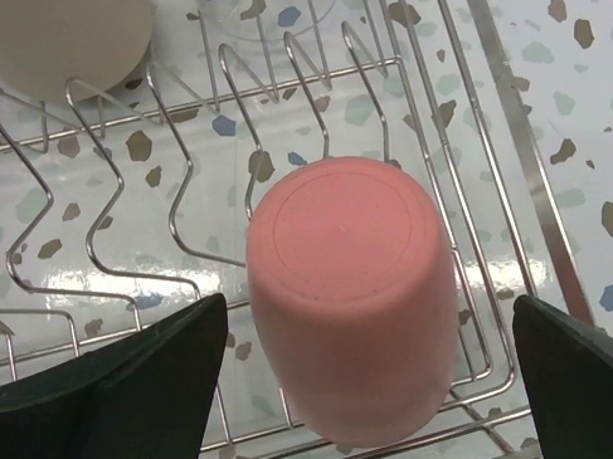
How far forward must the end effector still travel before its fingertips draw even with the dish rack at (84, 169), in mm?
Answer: 131mm.
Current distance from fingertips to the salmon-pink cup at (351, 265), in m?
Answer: 0.028m.
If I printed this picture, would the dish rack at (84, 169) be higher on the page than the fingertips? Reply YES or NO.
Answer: YES.
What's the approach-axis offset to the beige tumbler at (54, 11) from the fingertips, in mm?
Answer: 130mm.
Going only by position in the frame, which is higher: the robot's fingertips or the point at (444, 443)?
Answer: The robot's fingertips.
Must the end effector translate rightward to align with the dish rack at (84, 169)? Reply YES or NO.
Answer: NO.
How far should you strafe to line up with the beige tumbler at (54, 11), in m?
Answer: Left: 0.135m.
